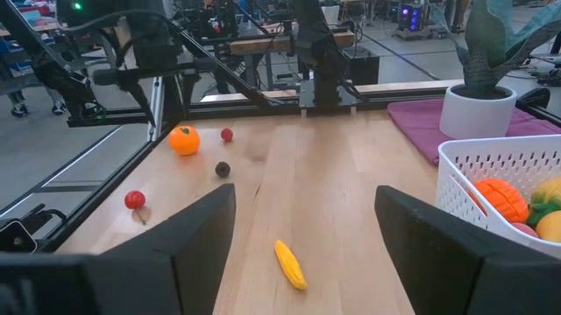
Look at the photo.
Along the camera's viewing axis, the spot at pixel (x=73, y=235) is 36.5 cm out.
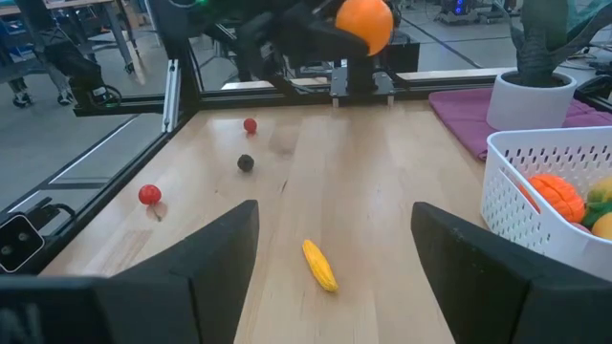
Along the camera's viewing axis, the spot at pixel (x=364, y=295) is 26.3 cm out.
